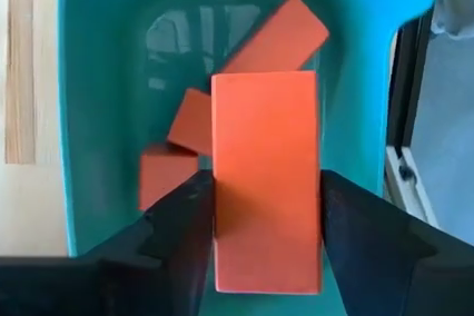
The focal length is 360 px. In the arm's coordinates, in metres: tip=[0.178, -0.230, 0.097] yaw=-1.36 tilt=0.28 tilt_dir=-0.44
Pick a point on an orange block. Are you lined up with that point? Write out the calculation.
Orange block: pixel (264, 104)
Spot straight below the gripper: (271, 188)
Offset right in the picture ≈ -0.005 m
Offset up in the picture ≈ 0.027 m
Picture right, in the arm's axes = (cos(yaw), sin(yaw)) = (cos(-1.36), sin(-1.36)) = (0.209, -0.978)
Picture up, in the arm's axes = (-sin(yaw), cos(yaw)) = (0.978, 0.209)
Move = offset right × picture right + offset up × picture up = -0.005 × (0.209, -0.978) + 0.027 × (0.978, 0.209) = (0.025, 0.011) m
Target = tip + move = (0.178, -0.230) + (0.025, 0.011) = (0.203, -0.219) m
Length of the move = √(0.025² + 0.011²) = 0.027 m
Lined up (within 0.02 m)? 0.027 ≥ 0.02, so no
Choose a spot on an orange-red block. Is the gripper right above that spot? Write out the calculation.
Orange-red block: pixel (292, 35)
Spot straight below the gripper: (271, 188)
Offset right in the picture ≈ 0.031 m
Offset up in the picture ≈ 0.056 m
Picture right, in the arm's axes = (cos(yaw), sin(yaw)) = (cos(-1.36), sin(-1.36)) = (0.209, -0.978)
Picture up, in the arm's axes = (-sin(yaw), cos(yaw)) = (0.978, 0.209)
Move = offset right × picture right + offset up × picture up = 0.031 × (0.209, -0.978) + 0.056 × (0.978, 0.209) = (0.061, -0.019) m
Target = tip + move = (0.178, -0.230) + (0.061, -0.019) = (0.239, -0.249) m
Length of the move = √(0.061² + (-0.019)²) = 0.064 m
Lined up (within 0.02 m)? 0.064 ≥ 0.02, so no
